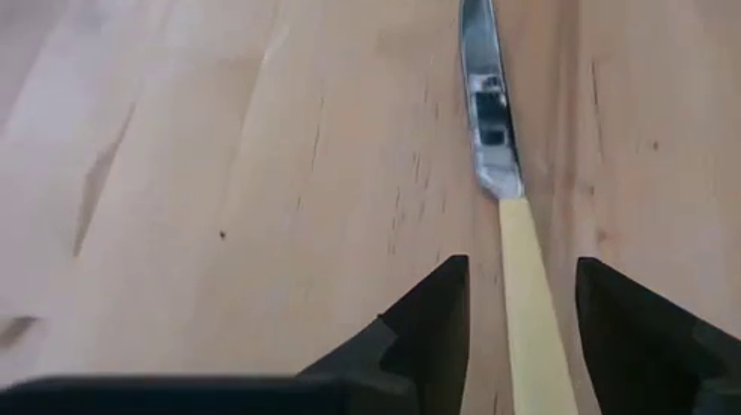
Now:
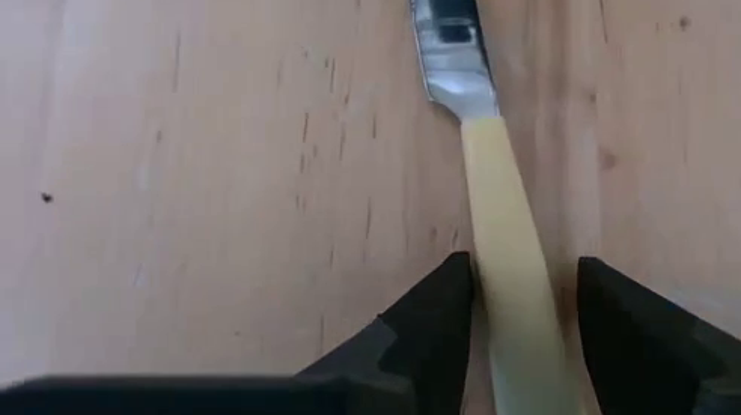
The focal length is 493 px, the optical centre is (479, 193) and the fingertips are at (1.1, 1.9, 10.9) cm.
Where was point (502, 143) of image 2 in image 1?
[526, 216]
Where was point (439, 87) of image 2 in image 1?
[484, 176]
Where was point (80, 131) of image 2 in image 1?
[248, 191]
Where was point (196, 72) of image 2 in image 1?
[327, 157]
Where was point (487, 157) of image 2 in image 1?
[515, 225]
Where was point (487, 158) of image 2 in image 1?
[515, 226]
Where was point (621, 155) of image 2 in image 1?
[611, 232]
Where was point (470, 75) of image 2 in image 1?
[505, 168]
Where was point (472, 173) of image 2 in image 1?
[504, 235]
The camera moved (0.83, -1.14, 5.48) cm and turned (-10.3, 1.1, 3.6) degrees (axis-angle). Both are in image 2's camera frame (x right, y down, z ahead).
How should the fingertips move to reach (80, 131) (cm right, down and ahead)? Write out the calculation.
Same point in image 1: (248, 191)
Lens distortion: small
With the camera's turn undone = (248, 191) rotated by (10.3, -1.1, -3.6) degrees = (230, 116)
Shift in x = 230 - 80 = 150 px
Pixels from centre = 230 - 479 = -249 px
Depth = (focal length * move right - pixels from centre * move ahead) / shift = (493 * 0.83 - (-249) * 5.48) / 150 = (409.19 - (-1364.52)) / 150 = 1773.71 / 150 = 11.8 cm
Right of the camera ≈ -9.7 cm
Down from the camera ≈ -1.5 cm
From the fingertips = (right, down, depth) - fingertips = (-9.7, -1.5, 11.8) - (1.1, 1.9, 10.9) = (-10.8, -3.4, 0.9) cm
Would closing now pinch that exact spot? no
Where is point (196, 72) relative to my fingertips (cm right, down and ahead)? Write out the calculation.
Same point in image 1: (327, 157)
Lens distortion: small
With the camera's turn undone = (327, 157) rotated by (10.3, -1.1, -3.6) degrees = (307, 76)
Shift in x = 307 - 196 = 111 px
Pixels from centre = 307 - 479 = -172 px
Depth = (focal length * move right - pixels from centre * move ahead) / shift = (493 * 0.83 - (-172) * 5.48) / 111 = (409.19 - (-942.56)) / 111 = 1351.75 / 111 = 12.2 cm
Right of the camera = (x - centre x) * depth / focal length = (196 - 479) * 12.2 / 493 = -7.0 cm
Down from the camera = (y - centre y) * depth / focal length = (72 - 193) * 12.2 / 493 = -3.0 cm
From the fingertips = (right, down, depth) - fingertips = (-7.0, -3.0, 12.2) - (1.1, 1.9, 10.9) = (-8.1, -4.9, 1.3) cm
Would closing now pinch that exact spot? no
